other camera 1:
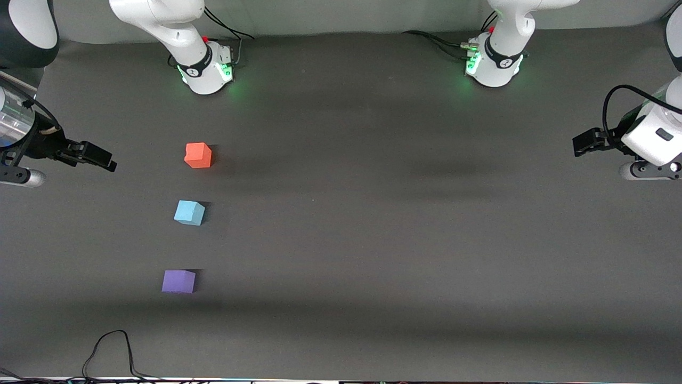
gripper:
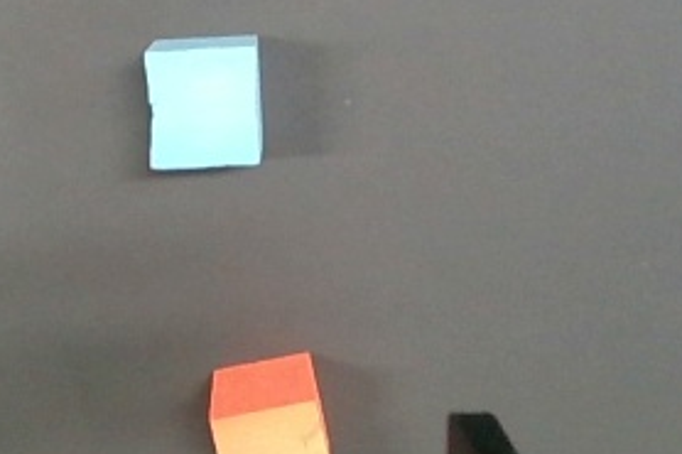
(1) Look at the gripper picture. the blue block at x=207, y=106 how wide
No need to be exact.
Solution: Looks like 0.06 m.
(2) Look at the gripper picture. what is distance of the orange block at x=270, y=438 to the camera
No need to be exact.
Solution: Looks like 0.53 m.
